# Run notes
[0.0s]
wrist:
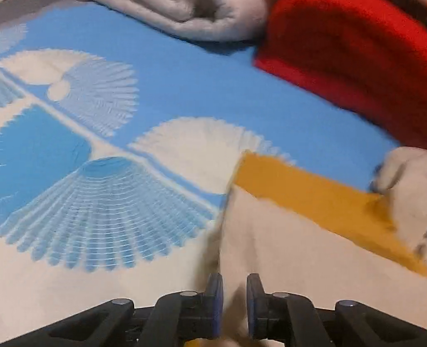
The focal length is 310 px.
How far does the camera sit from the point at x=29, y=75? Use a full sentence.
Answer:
The estimated depth of the point at x=29, y=75 from the camera is 391 millimeters.
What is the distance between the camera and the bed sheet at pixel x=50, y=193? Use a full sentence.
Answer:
From the viewpoint of this photo, the bed sheet at pixel x=50, y=193 is 269 millimeters away.
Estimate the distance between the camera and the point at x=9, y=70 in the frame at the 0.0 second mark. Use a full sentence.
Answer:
Seen from the camera, the point at x=9, y=70 in the frame at the 0.0 second mark lies at a depth of 390 millimeters.
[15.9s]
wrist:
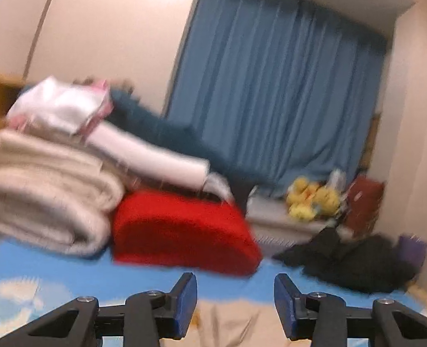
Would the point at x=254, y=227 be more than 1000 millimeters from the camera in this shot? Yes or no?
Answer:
Yes.
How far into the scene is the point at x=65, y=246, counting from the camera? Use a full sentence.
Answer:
From the lens, the point at x=65, y=246 is about 1012 millimeters away.
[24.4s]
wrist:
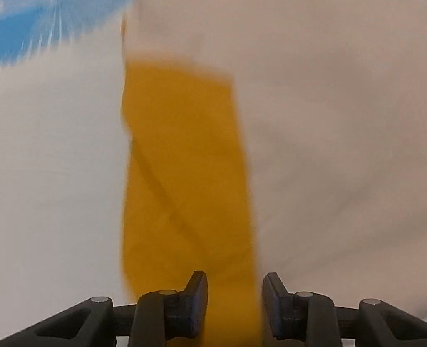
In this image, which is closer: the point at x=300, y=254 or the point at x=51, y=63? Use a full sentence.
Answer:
Between the point at x=300, y=254 and the point at x=51, y=63, the lens is nearest to the point at x=300, y=254.
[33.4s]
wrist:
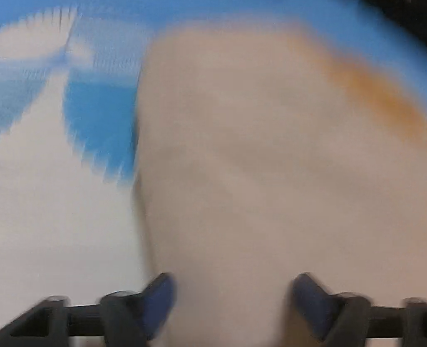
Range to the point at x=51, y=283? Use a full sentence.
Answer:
The point at x=51, y=283 is at a depth of 212 millimeters.
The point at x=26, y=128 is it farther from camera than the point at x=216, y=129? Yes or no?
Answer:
Yes.
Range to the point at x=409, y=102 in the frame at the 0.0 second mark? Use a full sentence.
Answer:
In camera coordinates, the point at x=409, y=102 in the frame at the 0.0 second mark has a depth of 518 millimeters.
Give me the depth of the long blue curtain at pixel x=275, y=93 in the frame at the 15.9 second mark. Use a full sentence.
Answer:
The camera sees the long blue curtain at pixel x=275, y=93 in the frame at the 15.9 second mark at a depth of 2323 millimeters.
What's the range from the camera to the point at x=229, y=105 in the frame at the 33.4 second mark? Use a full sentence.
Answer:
The estimated depth of the point at x=229, y=105 in the frame at the 33.4 second mark from the camera is 198 millimeters.
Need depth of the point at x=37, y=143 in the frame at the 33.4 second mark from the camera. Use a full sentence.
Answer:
The z-distance from the camera to the point at x=37, y=143 in the frame at the 33.4 second mark is 276 millimeters.
